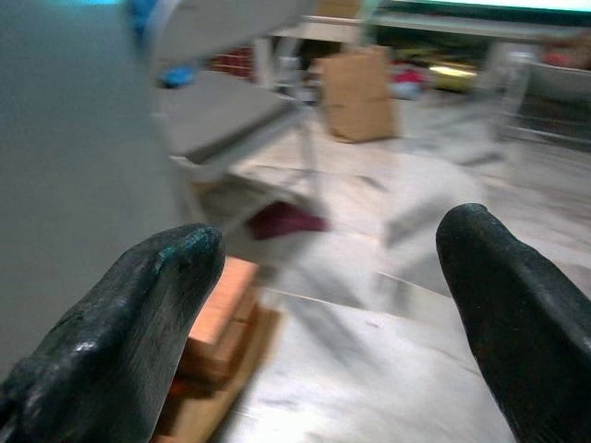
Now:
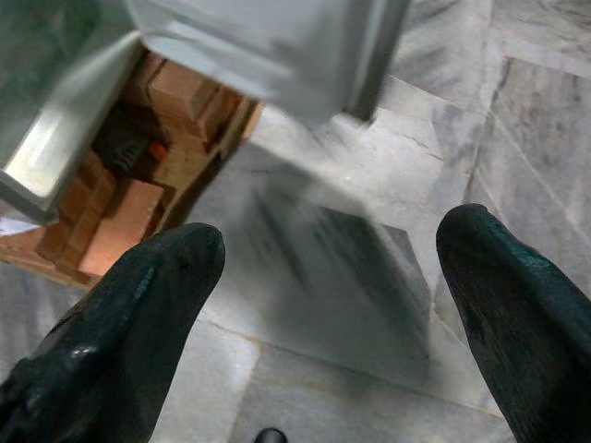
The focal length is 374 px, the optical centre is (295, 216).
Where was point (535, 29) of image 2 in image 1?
[530, 224]
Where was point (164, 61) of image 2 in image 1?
hidden
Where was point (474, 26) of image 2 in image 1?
hidden
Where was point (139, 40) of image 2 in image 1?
hidden
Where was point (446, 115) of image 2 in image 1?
hidden
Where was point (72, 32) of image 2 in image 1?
hidden
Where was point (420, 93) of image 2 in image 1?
[437, 296]
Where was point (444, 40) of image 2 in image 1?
hidden
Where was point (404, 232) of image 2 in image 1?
out of view
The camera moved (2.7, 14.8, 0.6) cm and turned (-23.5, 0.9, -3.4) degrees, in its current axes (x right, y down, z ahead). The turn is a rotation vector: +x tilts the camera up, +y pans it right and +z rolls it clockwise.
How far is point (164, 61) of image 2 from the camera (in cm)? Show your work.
Same point in image 1: hidden, so can't triangulate
Depth ≈ 69.3 cm
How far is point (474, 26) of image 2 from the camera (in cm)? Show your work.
Same point in image 1: hidden, so can't triangulate
Depth ≈ 108.2 cm
